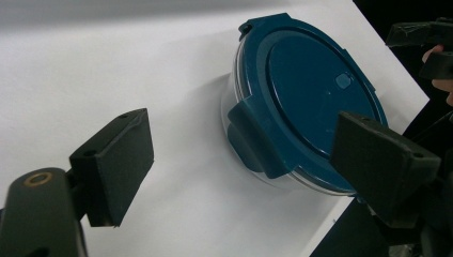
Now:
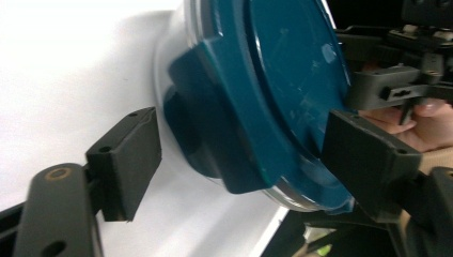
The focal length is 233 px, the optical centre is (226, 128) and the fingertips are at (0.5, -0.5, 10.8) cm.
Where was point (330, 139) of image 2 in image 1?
[340, 142]
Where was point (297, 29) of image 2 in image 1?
[309, 73]
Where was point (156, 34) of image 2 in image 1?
[220, 92]
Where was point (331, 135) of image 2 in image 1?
[341, 136]
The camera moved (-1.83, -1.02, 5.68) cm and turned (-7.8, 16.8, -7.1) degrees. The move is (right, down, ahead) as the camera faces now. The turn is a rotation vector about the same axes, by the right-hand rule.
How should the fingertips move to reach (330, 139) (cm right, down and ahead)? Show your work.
Same point in image 1: (340, 142)
Lens distortion: small
Without the rotation = (340, 142) rotated by (7.8, -16.8, 7.1) degrees = (264, 119)
Parallax in x = 264 - 330 = -66 px
Pixels from centre = 264 - 226 = 38 px
Depth = (focal length * move right - pixels from centre * move ahead) / parallax = (233 * (-1.83) - 38 * 5.68) / (-66) = (-426.39 - 215.84) / (-66) = -642.23 / (-66) = 9.7 cm
Right of the camera = (x - centre x) * depth / focal length = (330 - 226) * 9.7 / 233 = 4.3 cm
Down from the camera = (y - centre y) * depth / focal length = (139 - 128) * 9.7 / 233 = 0.5 cm
From the fingertips = (right, down, depth) - fingertips = (4.3, 0.5, 9.7) - (0.5, -0.5, 10.8) = (3.8, 1.0, -1.1) cm
Between the fingers? maybe
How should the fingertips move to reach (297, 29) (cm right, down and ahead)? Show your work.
Same point in image 1: (309, 73)
Lens distortion: small
Without the rotation = (309, 73) rotated by (7.8, -16.8, 7.1) degrees = (247, 49)
Parallax in x = 247 - 297 = -50 px
Pixels from centre = 247 - 226 = 21 px
Depth = (focal length * move right - pixels from centre * move ahead) / parallax = (233 * (-1.83) - 21 * 5.68) / (-50) = (-426.39 - 119.28) / (-50) = -545.67 / (-50) = 10.9 cm
Right of the camera = (x - centre x) * depth / focal length = (297 - 226) * 10.9 / 233 = 3.3 cm
Down from the camera = (y - centre y) * depth / focal length = (29 - 128) * 10.9 / 233 = -4.6 cm
From the fingertips = (right, down, depth) - fingertips = (3.3, -4.6, 10.9) - (0.5, -0.5, 10.8) = (2.8, -4.1, 0.1) cm
Between the fingers? no
